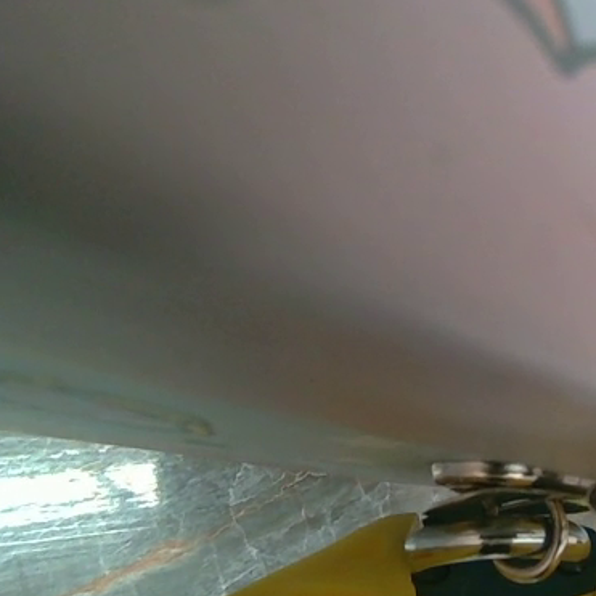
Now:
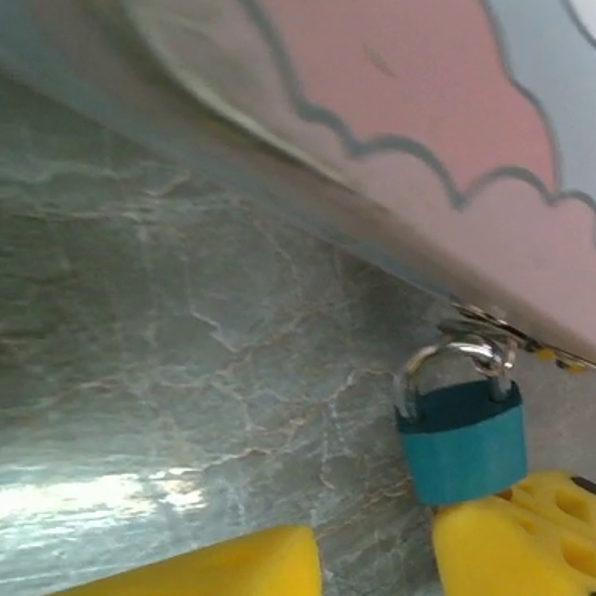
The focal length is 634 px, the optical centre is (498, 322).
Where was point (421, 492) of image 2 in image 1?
moved
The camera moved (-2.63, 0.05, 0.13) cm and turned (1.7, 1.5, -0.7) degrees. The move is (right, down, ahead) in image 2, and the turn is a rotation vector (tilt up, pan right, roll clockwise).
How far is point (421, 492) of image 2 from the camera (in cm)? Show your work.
In image 1: it moved, so can't triangulate
Estimated depth ≈ 13.7 cm
